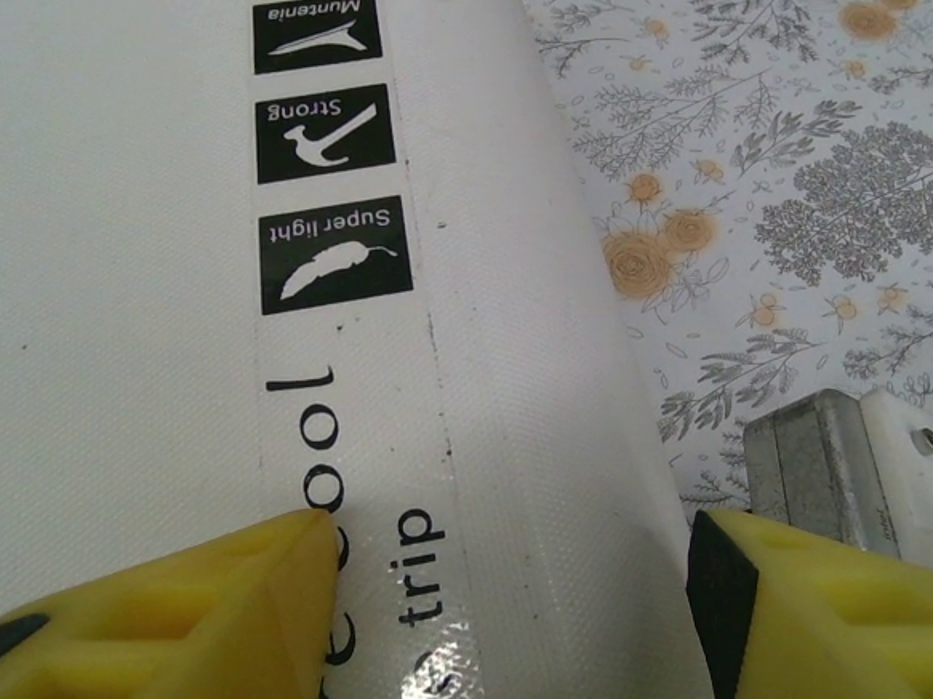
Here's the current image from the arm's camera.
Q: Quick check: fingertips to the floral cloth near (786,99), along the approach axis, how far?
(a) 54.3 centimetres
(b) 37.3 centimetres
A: b
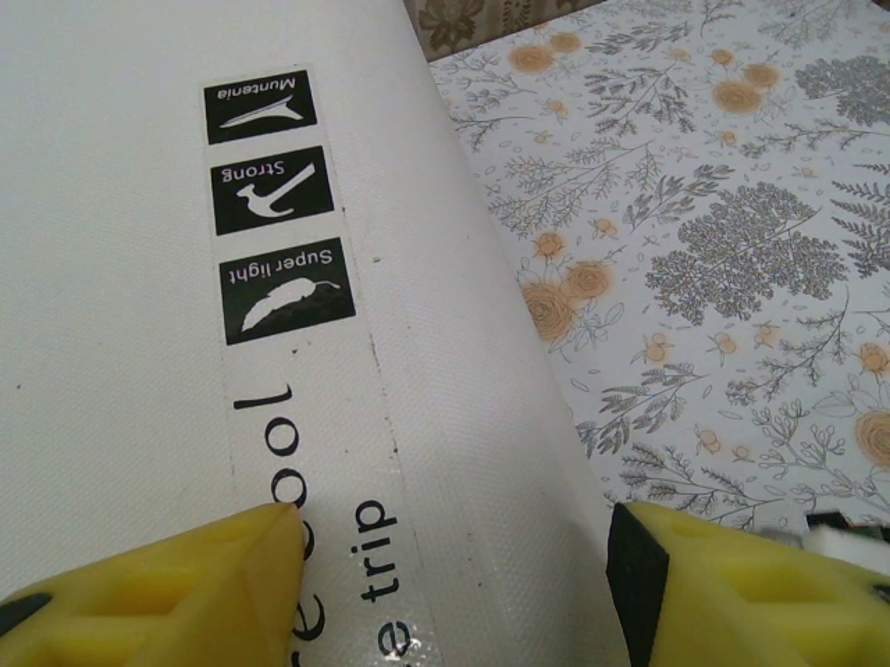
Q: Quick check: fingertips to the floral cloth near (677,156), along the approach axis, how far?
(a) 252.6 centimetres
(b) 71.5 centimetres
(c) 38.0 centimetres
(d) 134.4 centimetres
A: c
